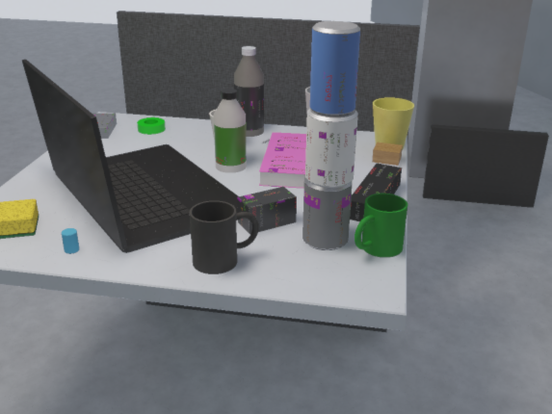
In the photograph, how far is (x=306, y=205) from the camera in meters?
0.991

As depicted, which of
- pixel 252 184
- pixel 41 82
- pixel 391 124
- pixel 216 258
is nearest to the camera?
pixel 216 258

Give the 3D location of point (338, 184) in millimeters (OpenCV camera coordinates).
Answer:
(93, -34, 953)

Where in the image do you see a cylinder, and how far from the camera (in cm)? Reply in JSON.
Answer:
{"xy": [70, 241], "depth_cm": 98.5}

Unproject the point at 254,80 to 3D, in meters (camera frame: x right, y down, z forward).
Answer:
(-0.045, -0.273, 1.383)

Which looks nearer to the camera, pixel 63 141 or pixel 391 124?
pixel 63 141

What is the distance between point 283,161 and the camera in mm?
1246

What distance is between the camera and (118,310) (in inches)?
80.69

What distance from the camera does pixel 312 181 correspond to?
96.2 centimetres

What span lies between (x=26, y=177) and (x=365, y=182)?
645 millimetres

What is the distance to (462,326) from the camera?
6.516 feet

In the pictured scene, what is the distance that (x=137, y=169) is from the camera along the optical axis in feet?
4.083

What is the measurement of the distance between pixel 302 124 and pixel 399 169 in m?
0.550

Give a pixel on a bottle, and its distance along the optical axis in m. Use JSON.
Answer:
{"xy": [250, 91], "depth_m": 1.392}

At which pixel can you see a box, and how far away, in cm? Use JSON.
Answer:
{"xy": [373, 185], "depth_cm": 113.6}

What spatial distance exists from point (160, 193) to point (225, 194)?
11.8cm

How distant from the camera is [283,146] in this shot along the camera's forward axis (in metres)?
1.311

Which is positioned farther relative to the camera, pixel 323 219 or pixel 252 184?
pixel 252 184

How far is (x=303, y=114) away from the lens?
1687 mm

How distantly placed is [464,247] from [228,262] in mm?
1652
